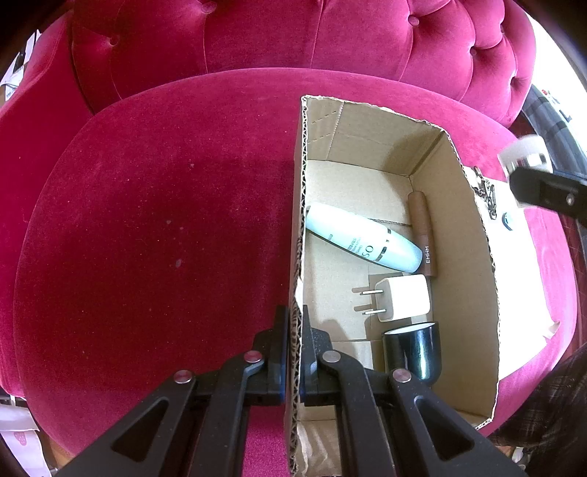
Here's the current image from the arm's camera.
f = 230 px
### Report the depth value at the brown tube @ x=422, y=231. I need it in centimetres.
roughly 14.7 centimeters

### Can you measure the brown tube @ x=422, y=231 to the magenta velvet armchair @ x=154, y=235 in centimetres?
roughly 20.4 centimeters

### What's the z-distance of the white plug adapter @ x=402, y=303 from the camera in centimetres?
roughly 12.1 centimeters

### What's the straight distance from the dark glossy cup @ x=415, y=352 over to the pale blue bottle @ x=363, y=242 in centimetres?
roughly 7.5 centimeters

### The white plug adapter @ x=402, y=303 is how far from point x=234, y=68 in centimetres?
roughly 38.8 centimeters

### Depth reading at the dark glossy cup @ x=415, y=352 in centimetres?
roughly 10.3 centimeters

### Is the distance from the camera to the magenta velvet armchair @ x=154, y=235 smaller than the distance from the camera to point x=234, y=68?
yes

### If I'm looking through this camera, how far away is the pale blue bottle @ x=363, y=242 in centimetres?
roughly 13.7 centimeters

